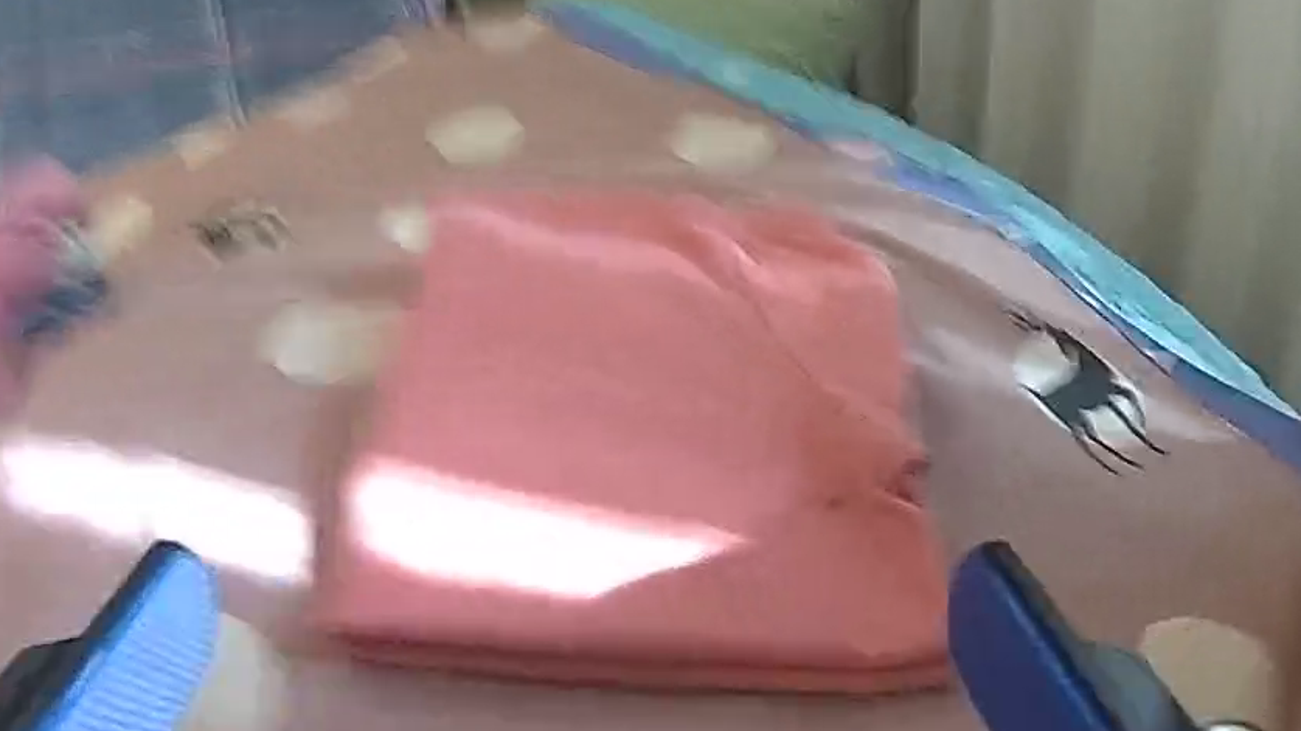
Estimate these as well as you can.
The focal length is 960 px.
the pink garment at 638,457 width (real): 185 mm
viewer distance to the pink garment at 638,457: 309 mm
